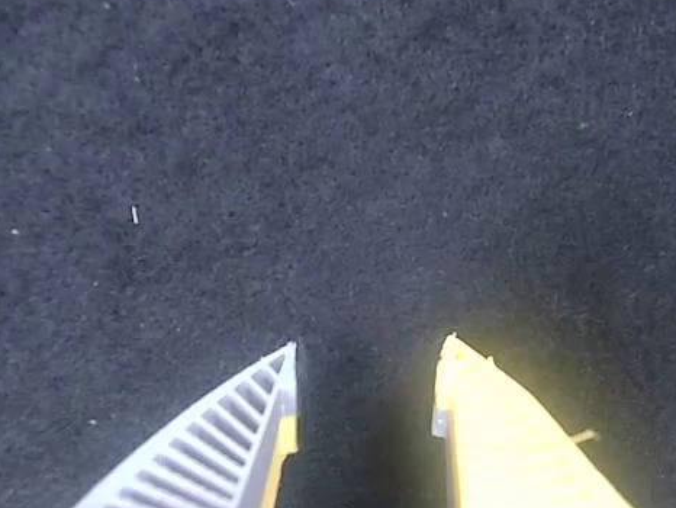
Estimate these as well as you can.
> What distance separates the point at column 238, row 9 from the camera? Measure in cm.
~13.3 cm
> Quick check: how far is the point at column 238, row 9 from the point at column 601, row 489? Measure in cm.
~10.8 cm
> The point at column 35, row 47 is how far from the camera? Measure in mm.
~128 mm
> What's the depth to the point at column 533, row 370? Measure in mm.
~146 mm
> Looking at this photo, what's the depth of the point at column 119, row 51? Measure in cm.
~13.0 cm
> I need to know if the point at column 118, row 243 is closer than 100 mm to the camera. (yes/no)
No
